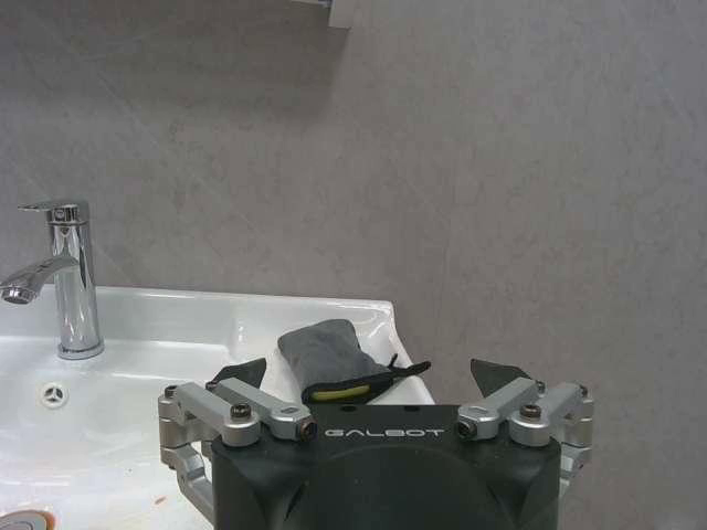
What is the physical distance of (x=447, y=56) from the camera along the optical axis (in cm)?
57.2

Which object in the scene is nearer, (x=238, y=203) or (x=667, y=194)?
(x=238, y=203)

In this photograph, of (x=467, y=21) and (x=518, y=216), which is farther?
(x=518, y=216)

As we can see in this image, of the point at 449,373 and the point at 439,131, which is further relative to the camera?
the point at 449,373

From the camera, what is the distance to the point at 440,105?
0.585m

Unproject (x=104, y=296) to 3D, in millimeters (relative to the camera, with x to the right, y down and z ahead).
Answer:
(-323, 37, 569)

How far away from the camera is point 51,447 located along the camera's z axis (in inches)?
18.91

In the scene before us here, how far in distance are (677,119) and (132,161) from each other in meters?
0.773

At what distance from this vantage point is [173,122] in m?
0.554

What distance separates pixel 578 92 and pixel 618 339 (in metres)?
0.392

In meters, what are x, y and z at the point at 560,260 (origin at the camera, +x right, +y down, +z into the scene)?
(0.326, -0.013, 0.651)

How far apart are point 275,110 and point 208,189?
13.8 centimetres

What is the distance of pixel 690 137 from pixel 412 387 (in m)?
0.575

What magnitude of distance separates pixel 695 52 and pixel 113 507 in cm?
94.2

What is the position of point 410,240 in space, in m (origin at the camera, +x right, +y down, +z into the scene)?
(0.092, -0.041, 0.623)

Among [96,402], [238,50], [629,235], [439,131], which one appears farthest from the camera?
[629,235]

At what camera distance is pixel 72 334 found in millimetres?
519

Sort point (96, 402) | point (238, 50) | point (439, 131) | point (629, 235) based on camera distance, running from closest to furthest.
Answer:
1. point (96, 402)
2. point (238, 50)
3. point (439, 131)
4. point (629, 235)

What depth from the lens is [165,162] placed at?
1.850 ft

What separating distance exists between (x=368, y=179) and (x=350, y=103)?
0.103 m

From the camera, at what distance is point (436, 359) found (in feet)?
2.192

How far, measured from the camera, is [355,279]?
0.626m

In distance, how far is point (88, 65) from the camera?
1.740 ft
